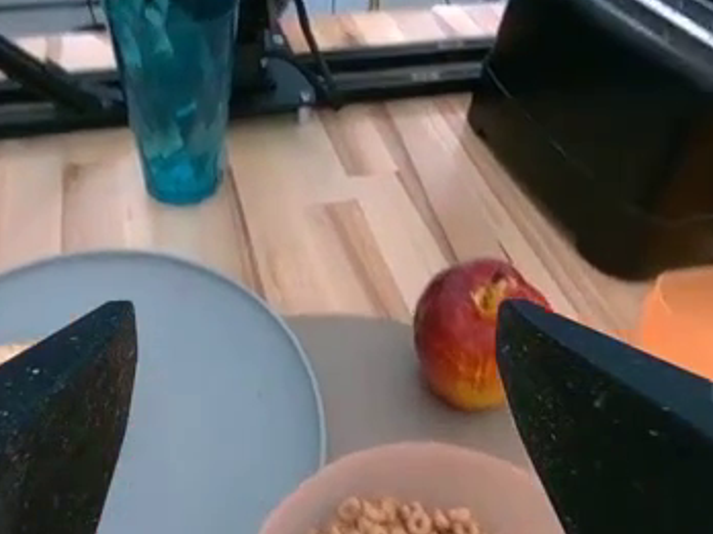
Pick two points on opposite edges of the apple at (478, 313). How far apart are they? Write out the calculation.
True size ~ 8.4 cm
Endpoints: (439, 396), (503, 260)
Size in pixels = sqrt((503 - 439)**2 + (396 - 260)**2) = 150 px
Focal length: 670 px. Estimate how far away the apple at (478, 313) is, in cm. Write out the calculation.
Depth = focal length * true size / size in pixels = 670 * 8.4 / 150 = 37.5 cm
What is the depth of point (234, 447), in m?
0.368
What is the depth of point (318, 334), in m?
0.433
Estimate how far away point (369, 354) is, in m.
0.422
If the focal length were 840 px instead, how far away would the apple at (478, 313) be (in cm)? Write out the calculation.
Depth = focal length * true size / size in pixels = 840 * 8.4 / 150 = 47.0 cm
